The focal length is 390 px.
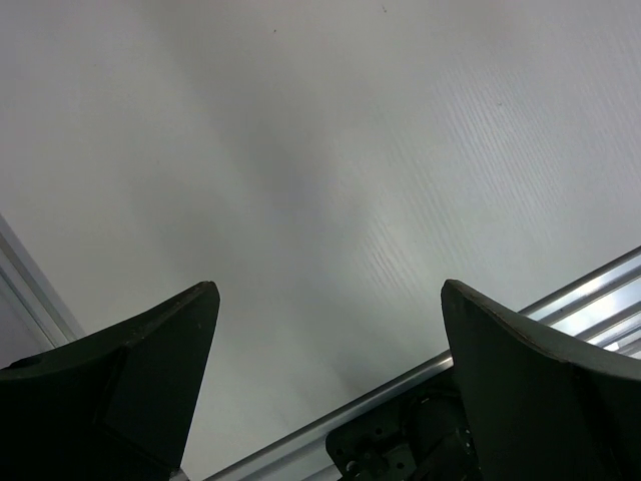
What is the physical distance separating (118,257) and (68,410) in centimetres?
28.9

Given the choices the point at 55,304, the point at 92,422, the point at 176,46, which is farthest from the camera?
the point at 55,304

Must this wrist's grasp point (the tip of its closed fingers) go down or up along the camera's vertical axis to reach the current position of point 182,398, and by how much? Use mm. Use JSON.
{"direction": "down", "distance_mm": 27}

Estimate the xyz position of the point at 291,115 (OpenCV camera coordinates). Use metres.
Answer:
(-0.027, -0.099, 0.309)

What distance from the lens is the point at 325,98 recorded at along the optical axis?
1.009ft

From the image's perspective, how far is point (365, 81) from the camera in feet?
1.004

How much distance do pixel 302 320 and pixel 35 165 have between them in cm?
25.1

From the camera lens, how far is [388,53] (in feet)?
0.995

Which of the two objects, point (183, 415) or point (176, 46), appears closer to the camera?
point (183, 415)

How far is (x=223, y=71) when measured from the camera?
0.303 m

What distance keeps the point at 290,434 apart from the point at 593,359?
330mm

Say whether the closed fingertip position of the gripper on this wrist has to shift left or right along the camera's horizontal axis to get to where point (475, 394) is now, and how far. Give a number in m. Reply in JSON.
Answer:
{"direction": "right", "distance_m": 0.043}

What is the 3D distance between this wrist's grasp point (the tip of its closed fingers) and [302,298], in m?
0.188

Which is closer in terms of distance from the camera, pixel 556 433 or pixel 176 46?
pixel 556 433

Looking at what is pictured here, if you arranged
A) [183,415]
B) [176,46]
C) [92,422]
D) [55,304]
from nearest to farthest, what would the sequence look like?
[92,422], [183,415], [176,46], [55,304]

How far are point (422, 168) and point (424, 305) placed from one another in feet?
0.379

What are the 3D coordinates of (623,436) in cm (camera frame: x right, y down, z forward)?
(4.4, 2.9, 5.8)

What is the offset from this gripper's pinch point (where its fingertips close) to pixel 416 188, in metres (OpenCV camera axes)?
(0.073, -0.062, 0.171)

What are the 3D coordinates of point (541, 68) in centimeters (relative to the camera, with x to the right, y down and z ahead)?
(17.1, -13.7, 30.7)

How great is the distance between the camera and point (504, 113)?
31.2 cm

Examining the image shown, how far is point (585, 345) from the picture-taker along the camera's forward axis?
8.5 cm

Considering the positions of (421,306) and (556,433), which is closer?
(556,433)

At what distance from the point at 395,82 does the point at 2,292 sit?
1.273ft

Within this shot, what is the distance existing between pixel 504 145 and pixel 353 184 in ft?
0.417

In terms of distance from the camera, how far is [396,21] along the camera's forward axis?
29.9 cm

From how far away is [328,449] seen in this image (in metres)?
0.352

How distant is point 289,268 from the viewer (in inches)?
12.96
